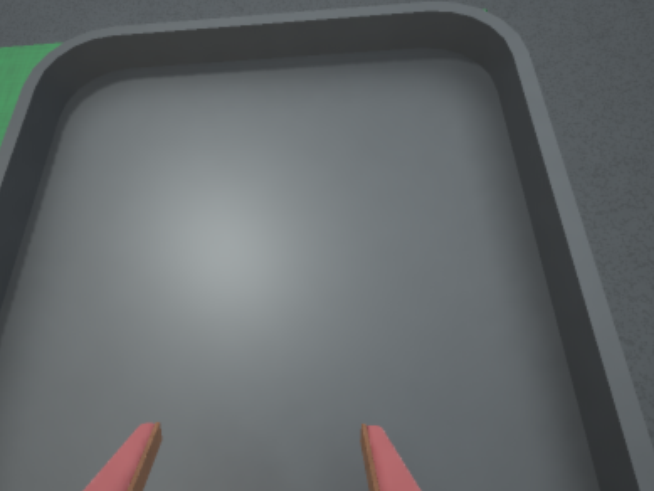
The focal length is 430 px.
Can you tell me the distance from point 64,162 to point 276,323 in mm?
156

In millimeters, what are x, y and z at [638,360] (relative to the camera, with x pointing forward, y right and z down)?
(1058, 712, 268)

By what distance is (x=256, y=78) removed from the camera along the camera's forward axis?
0.853 feet

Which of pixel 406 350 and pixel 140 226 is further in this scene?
pixel 140 226

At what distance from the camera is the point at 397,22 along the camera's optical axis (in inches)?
9.88

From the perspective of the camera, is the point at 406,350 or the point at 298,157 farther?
the point at 298,157

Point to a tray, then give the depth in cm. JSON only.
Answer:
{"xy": [278, 315], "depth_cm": 19.4}

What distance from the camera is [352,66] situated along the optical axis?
10.31 inches

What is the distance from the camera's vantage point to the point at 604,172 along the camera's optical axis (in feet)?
4.24

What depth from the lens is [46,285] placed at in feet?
0.66

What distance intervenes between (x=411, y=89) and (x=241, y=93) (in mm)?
98

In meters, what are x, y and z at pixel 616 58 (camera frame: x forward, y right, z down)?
(1.487, 0.916, -0.595)

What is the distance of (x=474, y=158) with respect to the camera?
0.23 m

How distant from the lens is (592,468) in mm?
166

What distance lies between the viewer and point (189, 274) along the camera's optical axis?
20.3cm

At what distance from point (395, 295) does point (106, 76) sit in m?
0.22

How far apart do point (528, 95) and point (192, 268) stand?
0.18 metres
